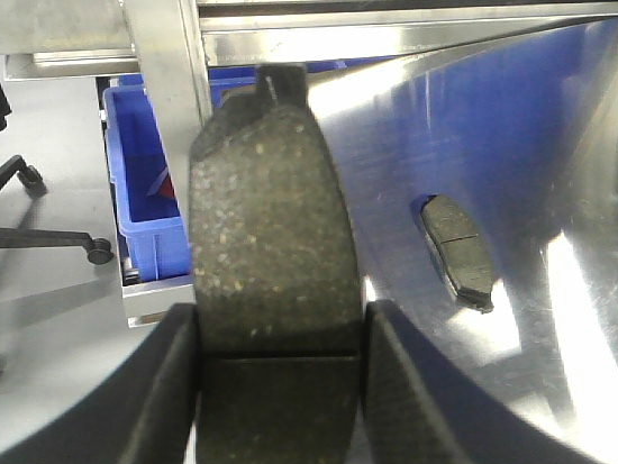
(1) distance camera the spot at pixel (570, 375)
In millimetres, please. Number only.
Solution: 395
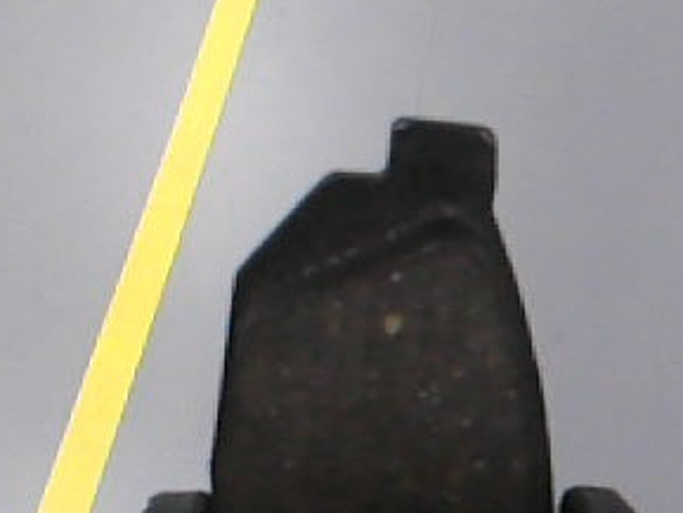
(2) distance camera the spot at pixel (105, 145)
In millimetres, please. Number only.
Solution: 1452
